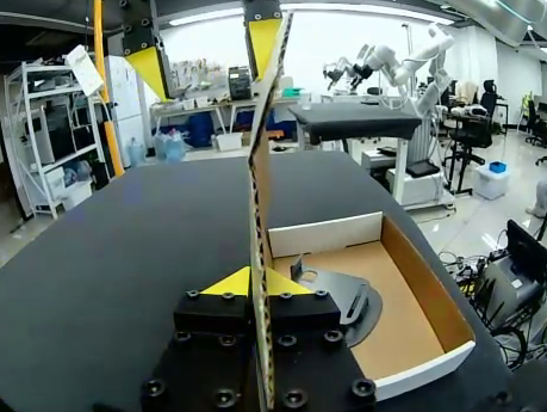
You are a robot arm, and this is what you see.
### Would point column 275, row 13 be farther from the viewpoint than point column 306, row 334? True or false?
true

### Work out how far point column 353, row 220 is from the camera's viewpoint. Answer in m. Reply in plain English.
Around 0.281 metres.

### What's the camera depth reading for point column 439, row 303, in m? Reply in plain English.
The depth is 0.158 metres.

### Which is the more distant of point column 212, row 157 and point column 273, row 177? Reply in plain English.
Looks like point column 212, row 157.

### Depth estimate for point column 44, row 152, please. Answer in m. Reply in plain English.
Looks like 1.912 metres.

